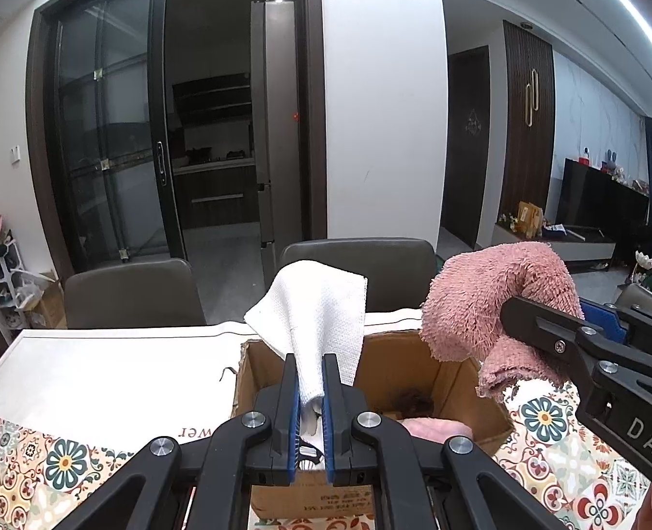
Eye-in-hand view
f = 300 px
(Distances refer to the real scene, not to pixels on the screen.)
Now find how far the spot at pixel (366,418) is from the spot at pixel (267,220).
5.1 feet
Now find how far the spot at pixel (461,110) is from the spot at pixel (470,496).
11.3 feet
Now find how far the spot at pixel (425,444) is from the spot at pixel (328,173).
4.2 feet
